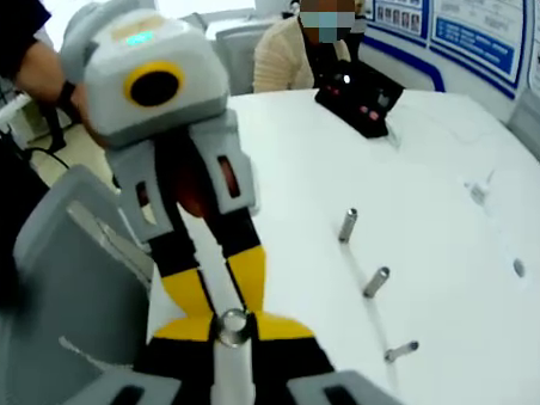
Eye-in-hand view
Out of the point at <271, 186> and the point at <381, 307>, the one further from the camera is the point at <271, 186>.
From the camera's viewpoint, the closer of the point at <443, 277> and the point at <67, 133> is the point at <443, 277>.
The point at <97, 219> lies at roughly 27.8 centimetres from the camera.
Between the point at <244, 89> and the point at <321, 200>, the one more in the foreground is the point at <321, 200>.
